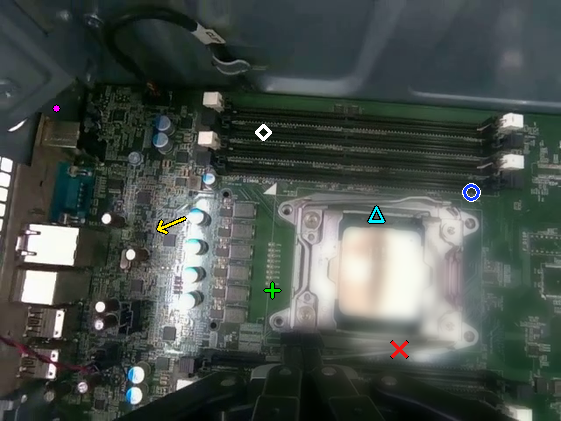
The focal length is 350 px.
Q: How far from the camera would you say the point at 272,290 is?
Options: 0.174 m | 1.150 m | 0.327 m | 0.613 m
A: 0.174 m
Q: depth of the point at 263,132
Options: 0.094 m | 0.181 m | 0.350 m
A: 0.181 m
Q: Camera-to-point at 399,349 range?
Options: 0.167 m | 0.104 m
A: 0.167 m
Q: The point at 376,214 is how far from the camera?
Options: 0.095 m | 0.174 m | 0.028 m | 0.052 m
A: 0.174 m
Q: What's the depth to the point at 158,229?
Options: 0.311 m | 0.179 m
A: 0.179 m
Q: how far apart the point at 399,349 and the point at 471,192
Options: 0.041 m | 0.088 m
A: 0.088 m
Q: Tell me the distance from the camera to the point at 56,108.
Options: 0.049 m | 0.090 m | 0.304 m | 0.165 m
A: 0.165 m
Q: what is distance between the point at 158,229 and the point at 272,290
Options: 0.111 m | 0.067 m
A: 0.067 m
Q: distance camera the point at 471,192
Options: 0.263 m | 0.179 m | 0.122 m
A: 0.179 m
